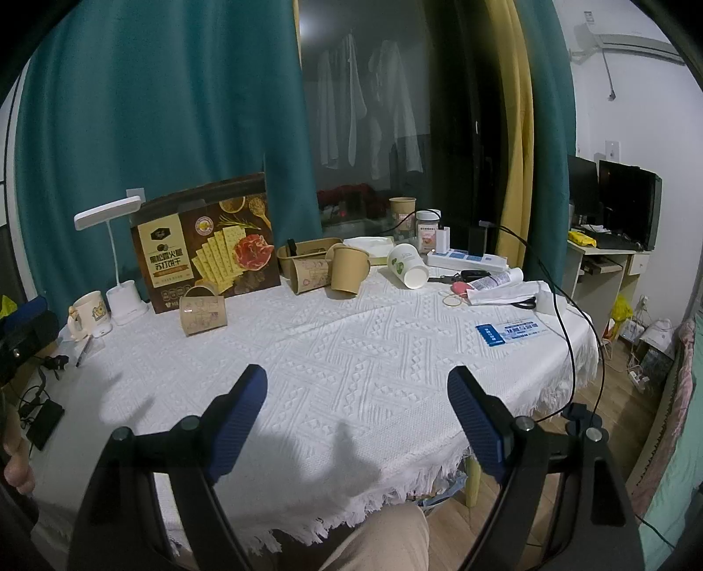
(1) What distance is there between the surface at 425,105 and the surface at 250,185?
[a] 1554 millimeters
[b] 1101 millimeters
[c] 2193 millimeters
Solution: [b]
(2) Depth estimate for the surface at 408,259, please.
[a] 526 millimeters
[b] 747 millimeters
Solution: [a]
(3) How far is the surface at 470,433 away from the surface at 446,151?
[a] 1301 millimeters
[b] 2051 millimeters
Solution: [a]
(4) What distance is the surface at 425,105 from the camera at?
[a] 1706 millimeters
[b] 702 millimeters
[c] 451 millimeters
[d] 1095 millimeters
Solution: [d]
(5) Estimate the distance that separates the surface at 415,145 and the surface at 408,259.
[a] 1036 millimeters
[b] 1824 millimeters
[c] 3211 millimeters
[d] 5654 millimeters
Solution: [a]
